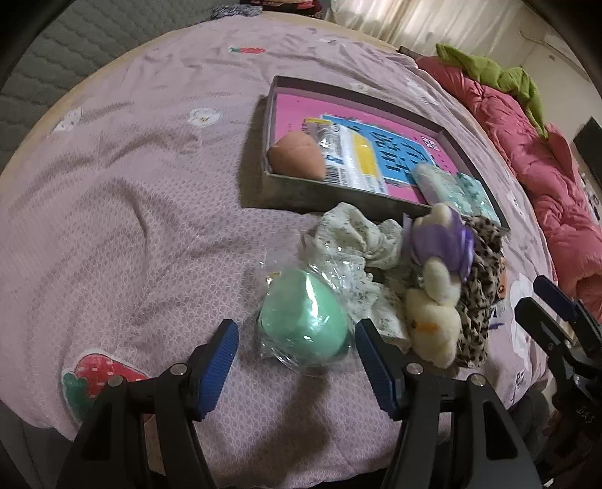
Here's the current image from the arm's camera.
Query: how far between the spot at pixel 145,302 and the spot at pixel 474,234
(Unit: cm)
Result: 21.8
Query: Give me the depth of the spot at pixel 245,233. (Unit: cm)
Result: 14.7
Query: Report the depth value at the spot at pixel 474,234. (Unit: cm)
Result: 12.3
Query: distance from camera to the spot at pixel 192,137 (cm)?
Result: 18.7
